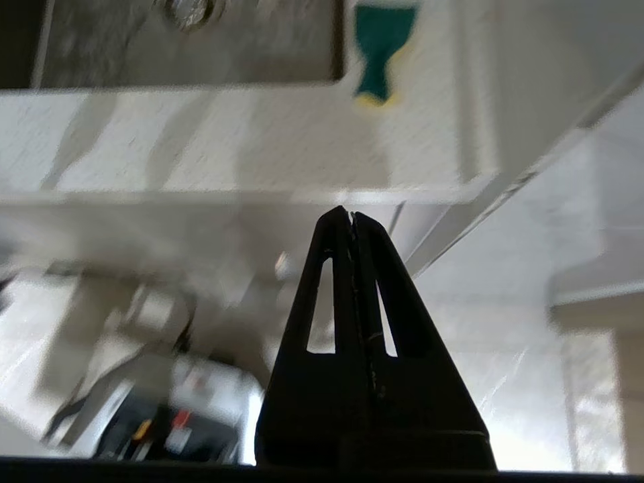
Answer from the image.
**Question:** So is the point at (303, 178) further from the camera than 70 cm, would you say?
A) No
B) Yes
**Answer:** A)

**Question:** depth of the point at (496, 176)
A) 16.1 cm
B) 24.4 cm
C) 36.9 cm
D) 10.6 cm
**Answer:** C)

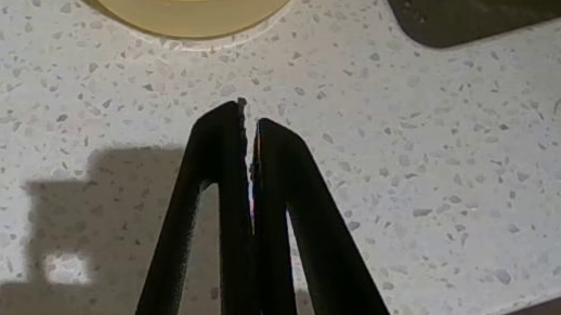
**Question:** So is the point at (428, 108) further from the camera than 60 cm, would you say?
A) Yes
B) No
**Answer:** B)

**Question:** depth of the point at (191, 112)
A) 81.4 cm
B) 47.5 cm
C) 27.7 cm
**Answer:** C)

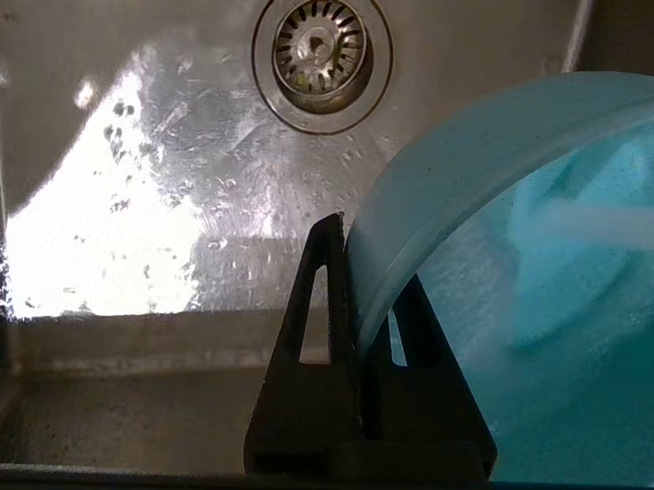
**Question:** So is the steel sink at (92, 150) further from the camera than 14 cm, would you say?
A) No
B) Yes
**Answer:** B)

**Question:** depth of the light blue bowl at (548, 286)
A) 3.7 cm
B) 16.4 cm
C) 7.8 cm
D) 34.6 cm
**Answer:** B)

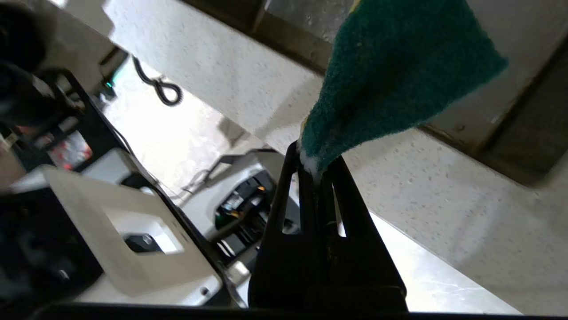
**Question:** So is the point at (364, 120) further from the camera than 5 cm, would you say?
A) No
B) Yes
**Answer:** B)

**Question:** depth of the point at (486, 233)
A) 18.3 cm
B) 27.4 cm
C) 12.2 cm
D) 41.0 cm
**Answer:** B)

